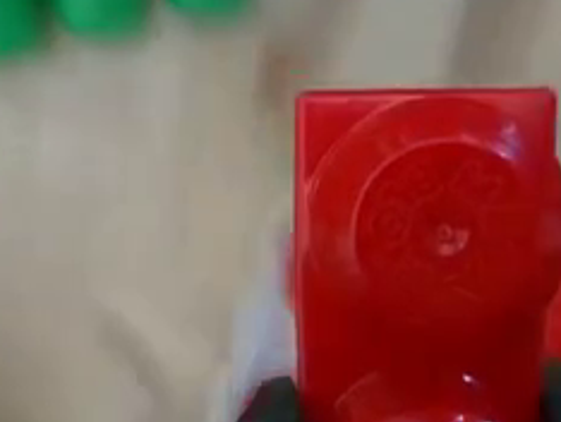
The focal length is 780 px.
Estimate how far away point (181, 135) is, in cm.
24.4
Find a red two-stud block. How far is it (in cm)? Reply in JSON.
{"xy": [432, 216], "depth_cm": 7.6}
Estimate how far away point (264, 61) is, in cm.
23.9
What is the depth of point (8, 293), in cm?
25.6
